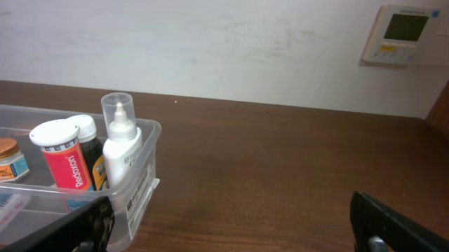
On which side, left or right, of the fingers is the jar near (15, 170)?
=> Left.
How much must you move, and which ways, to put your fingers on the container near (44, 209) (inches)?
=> 6.8 inches left / 3.7 inches down / 3.6 inches forward.
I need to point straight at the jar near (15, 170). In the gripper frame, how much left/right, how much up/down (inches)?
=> 11.4 inches left / 4.6 inches down.
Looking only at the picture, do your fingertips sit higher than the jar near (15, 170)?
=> No.
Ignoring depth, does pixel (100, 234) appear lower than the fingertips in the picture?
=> Yes.
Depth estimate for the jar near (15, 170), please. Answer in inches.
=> About 12.3 inches.
